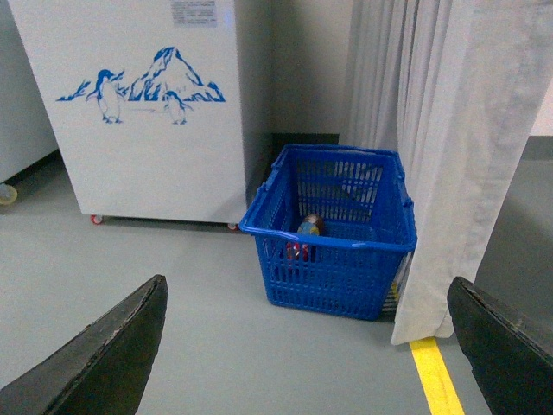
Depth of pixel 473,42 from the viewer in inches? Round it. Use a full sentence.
The image puts pixel 473,42 at a depth of 15 inches.

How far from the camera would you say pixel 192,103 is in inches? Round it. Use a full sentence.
Pixel 192,103 sits 30 inches from the camera.

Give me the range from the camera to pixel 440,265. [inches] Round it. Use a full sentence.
Pixel 440,265 has a depth from the camera of 22 inches.

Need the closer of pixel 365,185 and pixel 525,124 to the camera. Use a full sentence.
Of pixel 365,185 and pixel 525,124, the lower depth value goes to pixel 525,124.

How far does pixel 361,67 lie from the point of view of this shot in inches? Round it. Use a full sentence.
The scene depth at pixel 361,67 is 43 inches.

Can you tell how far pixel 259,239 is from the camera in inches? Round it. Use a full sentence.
The range from the camera to pixel 259,239 is 26 inches.

